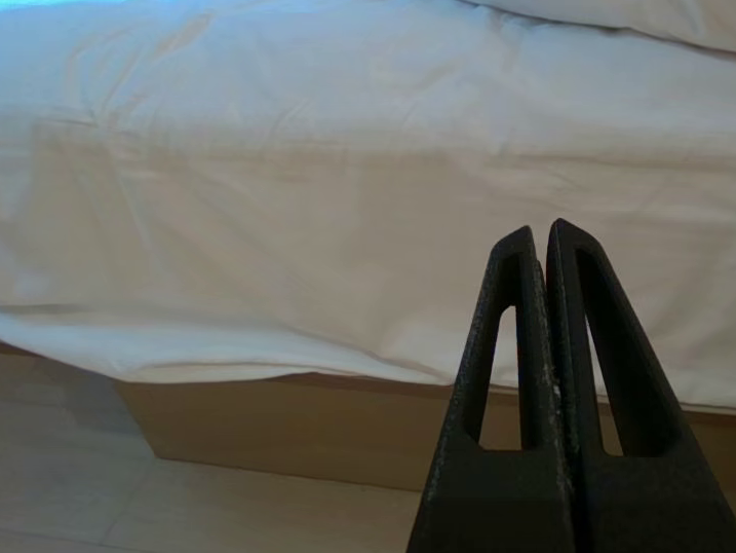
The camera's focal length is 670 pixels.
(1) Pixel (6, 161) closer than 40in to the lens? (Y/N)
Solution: Y.
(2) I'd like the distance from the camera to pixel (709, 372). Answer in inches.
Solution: The depth is 20.0in.
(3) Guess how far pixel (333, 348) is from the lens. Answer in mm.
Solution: Roughly 621mm.
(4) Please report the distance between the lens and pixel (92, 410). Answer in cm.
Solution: The depth is 109.5cm.
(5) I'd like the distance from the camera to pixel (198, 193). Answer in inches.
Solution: Estimated at 23.1in.
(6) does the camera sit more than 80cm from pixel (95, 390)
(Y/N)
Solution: Y.
